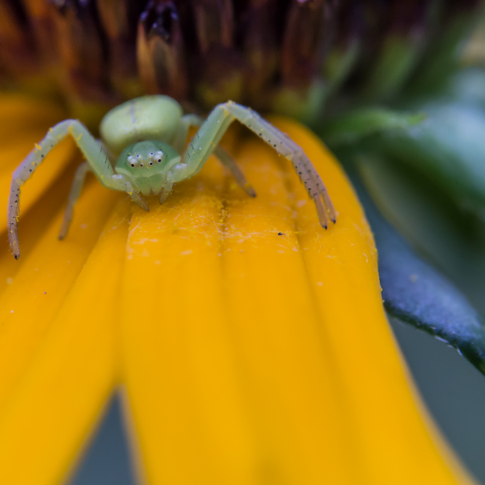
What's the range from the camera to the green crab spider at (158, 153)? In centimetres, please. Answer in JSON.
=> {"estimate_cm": 3.9}
